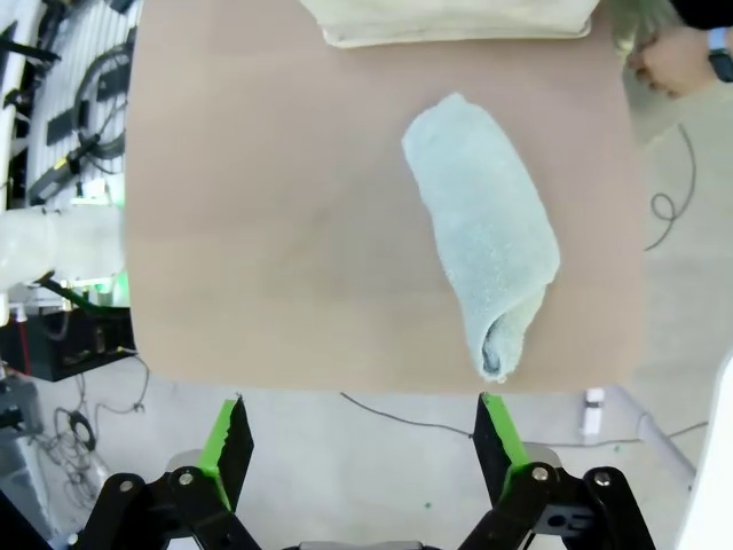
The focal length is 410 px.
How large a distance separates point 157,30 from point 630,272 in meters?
0.649

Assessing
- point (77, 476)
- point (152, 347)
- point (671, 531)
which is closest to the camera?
point (152, 347)

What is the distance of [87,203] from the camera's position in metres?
0.586

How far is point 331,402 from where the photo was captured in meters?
1.422

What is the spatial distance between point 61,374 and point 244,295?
1204 millimetres

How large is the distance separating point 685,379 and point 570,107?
51.47 inches

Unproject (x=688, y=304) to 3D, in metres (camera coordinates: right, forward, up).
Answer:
(1.085, 1.106, -0.066)

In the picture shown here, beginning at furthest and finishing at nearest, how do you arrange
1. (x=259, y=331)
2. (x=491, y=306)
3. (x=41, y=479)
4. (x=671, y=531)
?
(x=41, y=479) > (x=671, y=531) > (x=259, y=331) > (x=491, y=306)

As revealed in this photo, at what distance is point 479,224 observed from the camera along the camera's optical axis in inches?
9.52

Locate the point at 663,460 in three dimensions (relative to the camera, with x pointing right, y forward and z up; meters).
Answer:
(0.573, 0.607, -0.339)

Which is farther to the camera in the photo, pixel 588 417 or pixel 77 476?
pixel 77 476

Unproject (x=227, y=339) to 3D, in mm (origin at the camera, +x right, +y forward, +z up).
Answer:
(-159, 452, -62)

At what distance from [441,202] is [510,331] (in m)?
0.117

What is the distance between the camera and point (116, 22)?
2.082ft

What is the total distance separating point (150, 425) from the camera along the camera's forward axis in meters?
1.633

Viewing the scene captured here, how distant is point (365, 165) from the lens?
1.302 feet

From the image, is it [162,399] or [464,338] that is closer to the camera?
[464,338]

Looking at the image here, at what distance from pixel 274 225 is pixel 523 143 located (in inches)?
10.40

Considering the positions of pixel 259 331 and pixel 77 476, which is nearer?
pixel 259 331

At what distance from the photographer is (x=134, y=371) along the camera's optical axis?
5.323 feet

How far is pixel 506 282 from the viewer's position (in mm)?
207

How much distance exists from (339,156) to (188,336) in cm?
27.4

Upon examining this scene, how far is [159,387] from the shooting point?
5.238 ft
